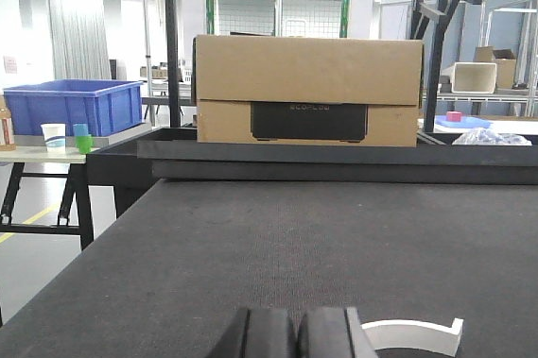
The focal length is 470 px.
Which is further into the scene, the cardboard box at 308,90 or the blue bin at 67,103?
The blue bin.
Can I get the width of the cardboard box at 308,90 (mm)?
206 mm.
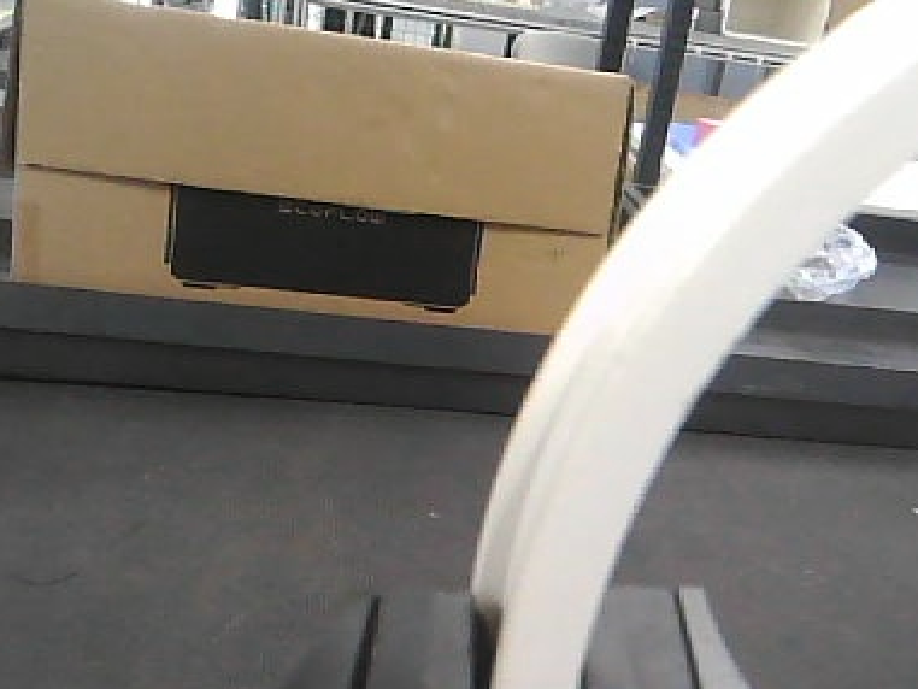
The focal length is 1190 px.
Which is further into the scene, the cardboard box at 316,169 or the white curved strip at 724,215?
The cardboard box.
